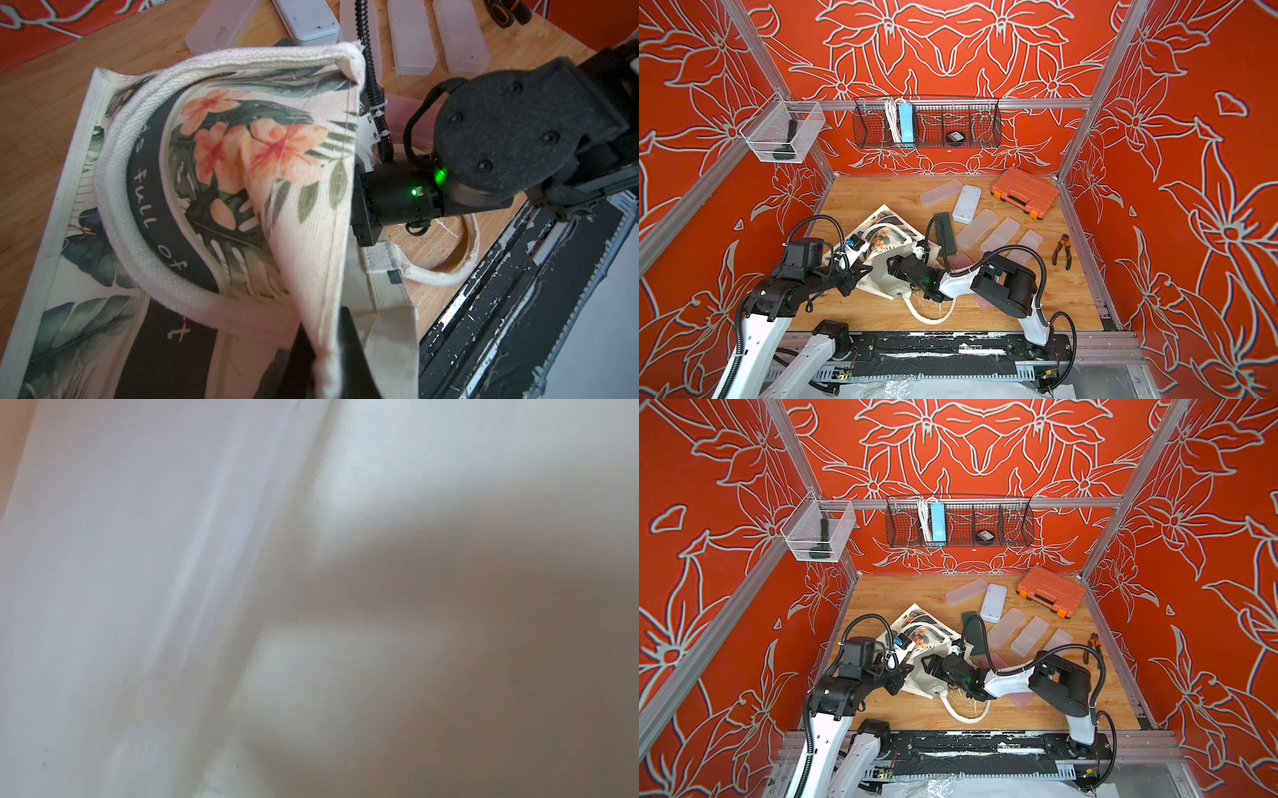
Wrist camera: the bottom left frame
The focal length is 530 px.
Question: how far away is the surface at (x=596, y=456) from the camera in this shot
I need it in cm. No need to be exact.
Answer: 9 centimetres from the camera.

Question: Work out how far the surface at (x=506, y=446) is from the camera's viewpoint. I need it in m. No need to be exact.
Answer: The surface at (x=506, y=446) sits about 0.10 metres away.

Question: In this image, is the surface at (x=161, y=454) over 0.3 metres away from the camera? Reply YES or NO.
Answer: NO

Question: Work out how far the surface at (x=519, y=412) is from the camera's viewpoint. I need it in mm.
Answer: Approximately 96 millimetres.

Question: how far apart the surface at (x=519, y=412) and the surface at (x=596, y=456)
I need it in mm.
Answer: roughly 12 millimetres

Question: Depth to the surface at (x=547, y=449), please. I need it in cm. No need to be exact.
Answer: I'd say 10 centimetres.

